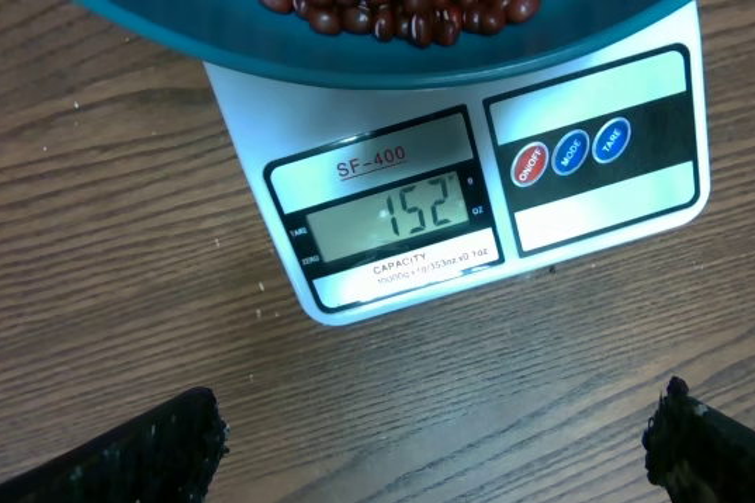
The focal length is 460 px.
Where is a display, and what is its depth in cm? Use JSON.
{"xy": [421, 208], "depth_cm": 15.5}
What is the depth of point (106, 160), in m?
0.162
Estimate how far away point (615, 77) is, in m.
0.147
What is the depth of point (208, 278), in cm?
17.3
